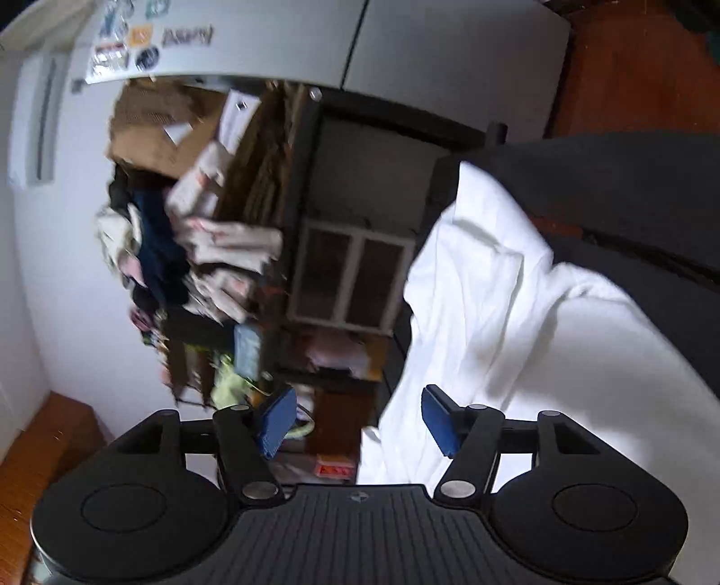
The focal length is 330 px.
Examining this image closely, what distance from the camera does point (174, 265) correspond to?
0.806 m

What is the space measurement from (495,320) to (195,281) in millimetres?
928

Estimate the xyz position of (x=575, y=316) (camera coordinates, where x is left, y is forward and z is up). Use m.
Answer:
(-0.095, 0.128, -0.001)

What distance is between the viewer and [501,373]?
0.542 feet

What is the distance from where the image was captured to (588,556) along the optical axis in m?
0.032

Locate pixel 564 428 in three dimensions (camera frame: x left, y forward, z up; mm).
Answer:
(-55, 75, -31)

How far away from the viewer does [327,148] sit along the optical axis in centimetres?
126.1

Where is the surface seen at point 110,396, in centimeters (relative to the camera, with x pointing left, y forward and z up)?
(174.2, 178.1, -57.4)

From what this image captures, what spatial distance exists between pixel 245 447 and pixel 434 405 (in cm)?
6.6

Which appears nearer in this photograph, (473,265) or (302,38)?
(473,265)

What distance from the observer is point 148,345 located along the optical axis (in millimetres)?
1514

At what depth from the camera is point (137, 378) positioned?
1695mm

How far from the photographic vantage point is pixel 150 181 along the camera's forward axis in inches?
35.50

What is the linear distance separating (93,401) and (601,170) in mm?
2773

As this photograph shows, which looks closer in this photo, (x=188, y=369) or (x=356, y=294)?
(x=356, y=294)

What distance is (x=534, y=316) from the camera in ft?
0.487

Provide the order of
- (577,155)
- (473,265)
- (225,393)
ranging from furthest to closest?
(225,393) → (473,265) → (577,155)

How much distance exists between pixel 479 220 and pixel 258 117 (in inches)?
31.64

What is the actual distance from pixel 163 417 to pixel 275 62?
865 millimetres

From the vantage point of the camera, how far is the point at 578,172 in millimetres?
135

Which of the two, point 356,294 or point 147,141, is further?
point 356,294

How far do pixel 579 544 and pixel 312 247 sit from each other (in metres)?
1.289

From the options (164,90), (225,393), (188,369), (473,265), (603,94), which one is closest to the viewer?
(473,265)
